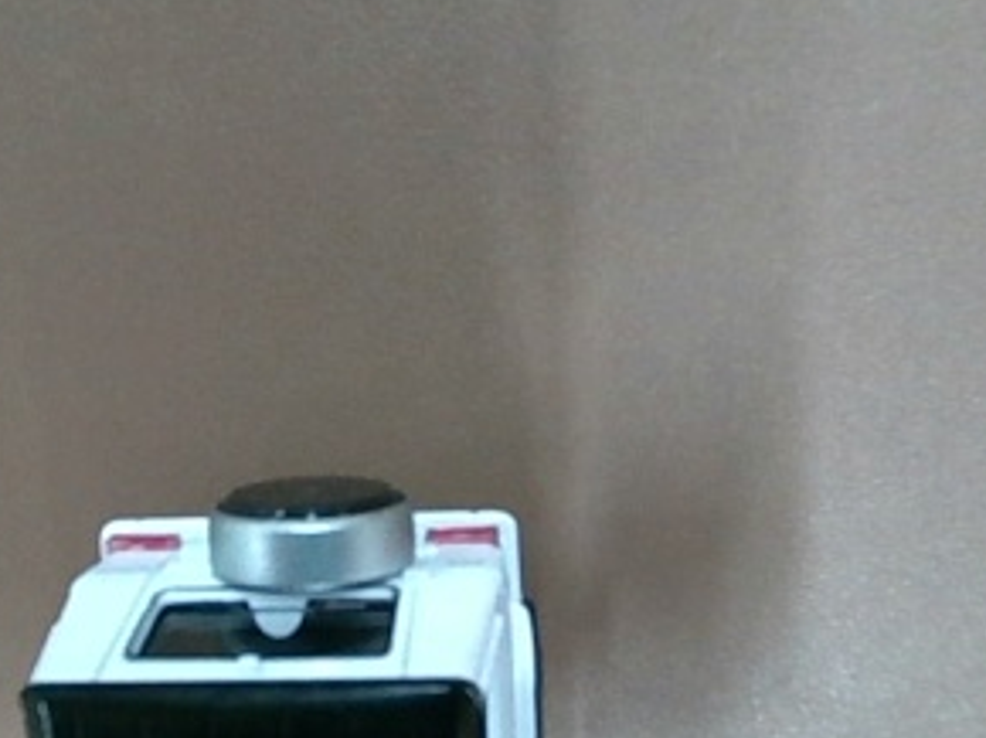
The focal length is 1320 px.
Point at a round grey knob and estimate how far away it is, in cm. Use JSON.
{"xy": [311, 535], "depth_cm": 12.9}
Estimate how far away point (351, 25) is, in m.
0.159
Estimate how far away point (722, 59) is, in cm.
15.5
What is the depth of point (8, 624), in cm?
17.4
